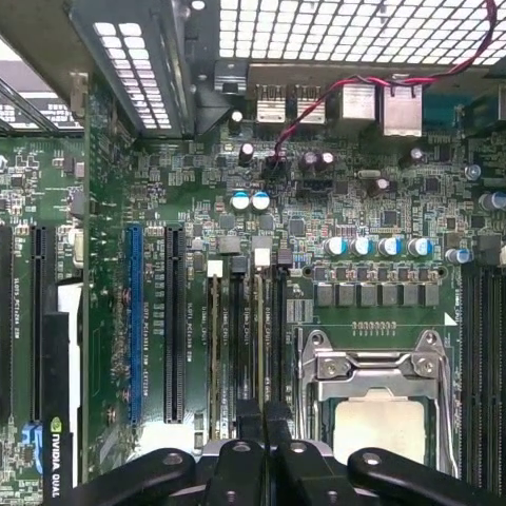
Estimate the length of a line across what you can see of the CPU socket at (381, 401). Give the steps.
Physical size ≈ 7.4 cm
Edge pixels: (296, 401), (451, 402)
Size in pixels = √((451 - 296)² + (402 - 401)²) = 155 px
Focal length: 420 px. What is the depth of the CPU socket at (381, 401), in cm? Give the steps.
Depth = focal length × physical size / size in pixels = 420 × 7.4 / 155 = 20.1 cm
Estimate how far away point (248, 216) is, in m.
0.200
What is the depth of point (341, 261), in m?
0.202
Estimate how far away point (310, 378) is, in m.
0.198
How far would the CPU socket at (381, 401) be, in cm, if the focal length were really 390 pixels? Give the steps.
Depth = focal length × physical size / size in pixels = 390 × 7.4 / 155 = 18.6 cm
